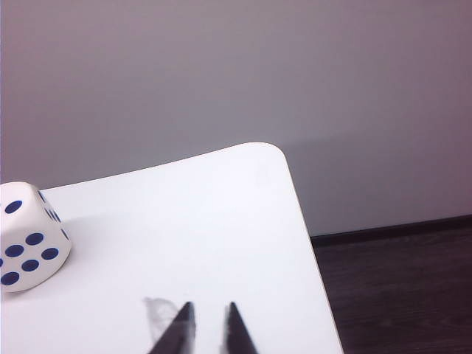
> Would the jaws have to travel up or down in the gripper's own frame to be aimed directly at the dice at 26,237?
down
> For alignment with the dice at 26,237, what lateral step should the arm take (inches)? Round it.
8 inches left
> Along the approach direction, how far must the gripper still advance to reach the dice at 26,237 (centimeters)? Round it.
18 centimeters
